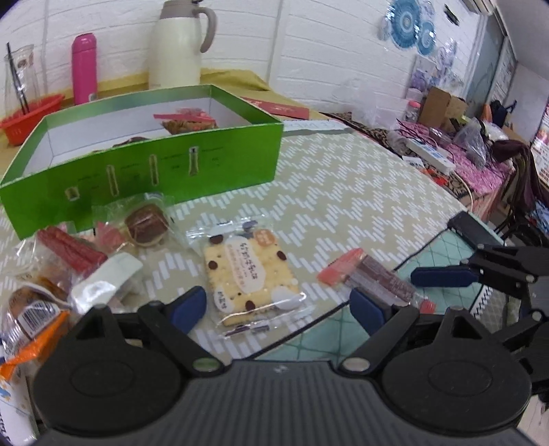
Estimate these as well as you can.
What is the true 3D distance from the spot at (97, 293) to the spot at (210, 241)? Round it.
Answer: My estimate is 9 cm.
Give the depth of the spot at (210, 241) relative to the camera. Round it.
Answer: 18 cm or so.
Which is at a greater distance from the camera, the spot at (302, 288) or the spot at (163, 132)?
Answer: The more distant is the spot at (163, 132).
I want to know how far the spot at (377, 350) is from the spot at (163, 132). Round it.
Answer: I get 40 cm.
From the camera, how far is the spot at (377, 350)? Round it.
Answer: It's about 7 cm away.
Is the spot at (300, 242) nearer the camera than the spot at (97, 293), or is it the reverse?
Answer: Pretty sure it's the spot at (97, 293).
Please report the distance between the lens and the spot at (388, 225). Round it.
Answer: About 26 cm.
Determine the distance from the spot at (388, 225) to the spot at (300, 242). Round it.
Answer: Around 11 cm, point to point.
